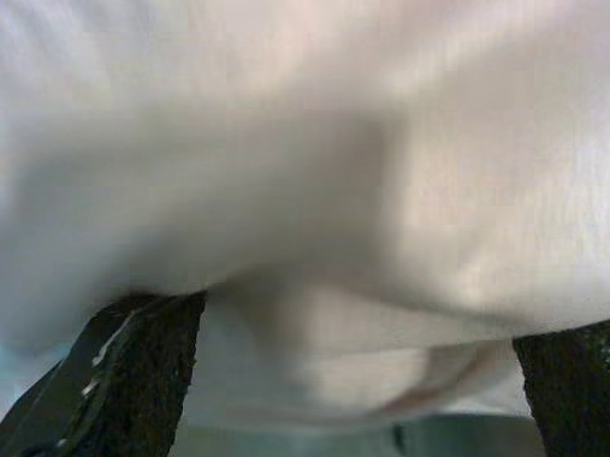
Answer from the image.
Q: Checking: how far is pixel column 552, row 409 from my camera right now? A rough figure will do. Answer in a sentence.
A: It's roughly 8 centimetres from the lens.
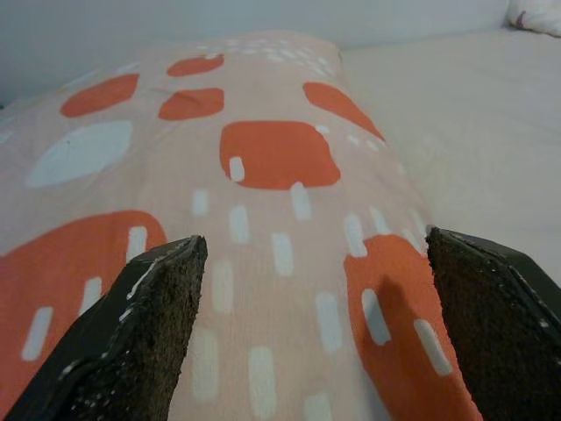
Q: Checking: how far is pixel column 200, row 398 from my camera right now? A rough figure will do. Answer in a sentence.
A: It's roughly 8 centimetres from the lens.
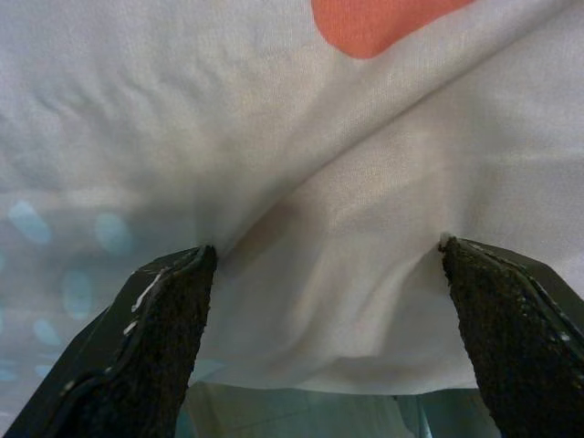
Q: Checking: how far is pixel column 144, row 290 from my camera right now? A rough figure will do. Answer in a sentence.
A: It's roughly 7 centimetres from the lens.
